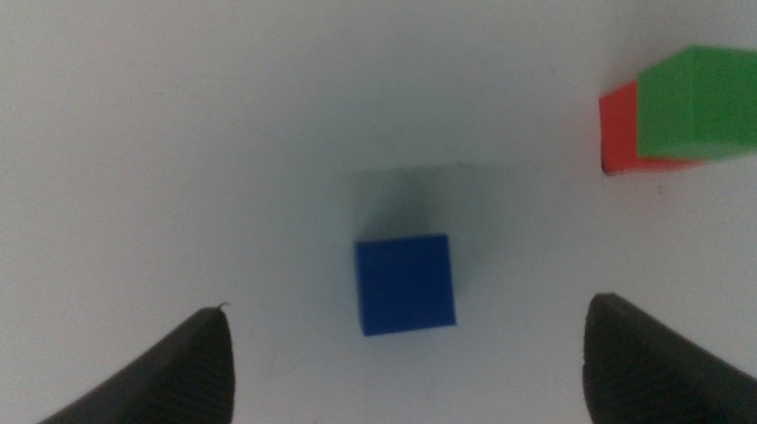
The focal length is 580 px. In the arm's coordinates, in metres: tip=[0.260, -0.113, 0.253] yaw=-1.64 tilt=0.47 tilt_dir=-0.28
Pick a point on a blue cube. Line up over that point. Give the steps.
Blue cube: at (407, 282)
Spot straight below the gripper: (370, 278)
Error right in the image ≈ 0.019 m
Error up in the image ≈ -0.003 m
Image right, in the arm's axes = (cos(yaw), sin(yaw)) = (cos(-1.64), sin(-1.64)) = (-0.069, -0.998)
Image up, in the arm's axes = (-sin(yaw), cos(yaw)) = (0.998, -0.069)
Move = error right · image right + error up · image up = 0.019 · (-0.069, -0.998) + (-0.003) · (0.998, -0.069) = (-0.004, -0.019) m
Target = tip + move = (0.260, -0.113) + (-0.004, -0.019) = (0.256, -0.132) m
Length of the move = √((-0.004)² + (-0.019)²) = 0.019 m
Lined up before the move (within 0.02 m)? 0.019 < 0.02, so yes
